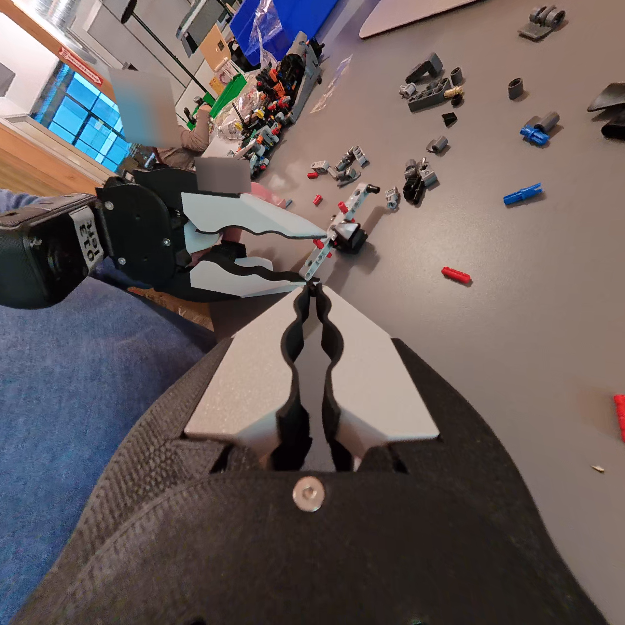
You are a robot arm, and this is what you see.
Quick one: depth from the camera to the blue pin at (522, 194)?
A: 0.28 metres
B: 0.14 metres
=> B
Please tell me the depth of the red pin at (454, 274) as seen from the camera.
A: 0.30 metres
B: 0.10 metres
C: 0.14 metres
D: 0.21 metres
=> C
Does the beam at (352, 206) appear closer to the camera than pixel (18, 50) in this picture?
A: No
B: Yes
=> B
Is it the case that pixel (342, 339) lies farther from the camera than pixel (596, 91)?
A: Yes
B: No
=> B
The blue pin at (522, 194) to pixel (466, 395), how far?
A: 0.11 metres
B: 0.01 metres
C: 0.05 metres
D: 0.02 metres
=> A
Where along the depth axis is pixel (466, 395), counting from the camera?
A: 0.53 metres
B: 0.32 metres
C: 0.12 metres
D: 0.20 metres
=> C
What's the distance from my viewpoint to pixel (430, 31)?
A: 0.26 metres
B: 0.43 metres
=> A
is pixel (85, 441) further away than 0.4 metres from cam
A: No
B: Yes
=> A
